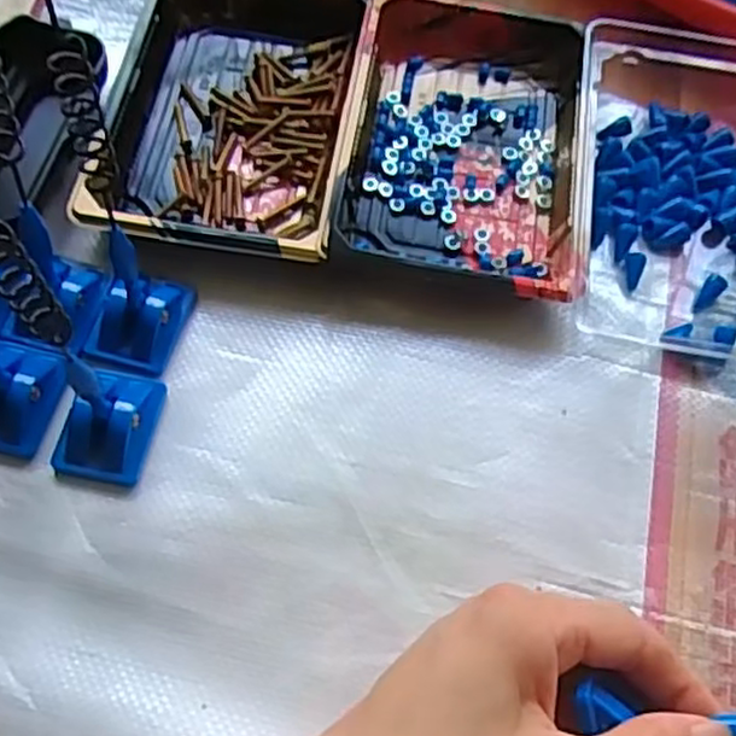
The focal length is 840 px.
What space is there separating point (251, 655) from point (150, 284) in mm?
156

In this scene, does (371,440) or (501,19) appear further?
(501,19)

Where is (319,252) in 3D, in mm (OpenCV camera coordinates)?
(-20, -48, 352)

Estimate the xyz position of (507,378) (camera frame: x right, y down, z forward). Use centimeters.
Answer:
(5.8, 0.4, 35.0)

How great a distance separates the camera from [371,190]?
1.267ft

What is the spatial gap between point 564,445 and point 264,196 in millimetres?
175

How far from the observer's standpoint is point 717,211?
15.38 inches

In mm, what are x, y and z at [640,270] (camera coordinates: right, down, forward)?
(120, -43, 375)

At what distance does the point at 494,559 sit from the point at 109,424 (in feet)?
0.507

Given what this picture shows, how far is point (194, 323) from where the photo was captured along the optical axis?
0.358 meters

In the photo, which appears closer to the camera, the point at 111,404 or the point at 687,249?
the point at 111,404

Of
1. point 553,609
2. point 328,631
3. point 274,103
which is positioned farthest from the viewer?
point 274,103

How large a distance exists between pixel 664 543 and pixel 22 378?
0.844ft

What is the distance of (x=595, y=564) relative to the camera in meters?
0.315

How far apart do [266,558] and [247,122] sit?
211 millimetres

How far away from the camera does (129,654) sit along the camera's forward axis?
0.290 metres

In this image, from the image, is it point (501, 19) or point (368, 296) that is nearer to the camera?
point (368, 296)

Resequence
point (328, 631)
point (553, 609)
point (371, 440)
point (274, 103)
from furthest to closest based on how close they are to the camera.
point (274, 103)
point (371, 440)
point (328, 631)
point (553, 609)

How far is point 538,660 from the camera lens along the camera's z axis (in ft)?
0.757

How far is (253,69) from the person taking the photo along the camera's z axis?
0.422m

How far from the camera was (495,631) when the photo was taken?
0.235 metres

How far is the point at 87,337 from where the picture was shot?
0.345 meters
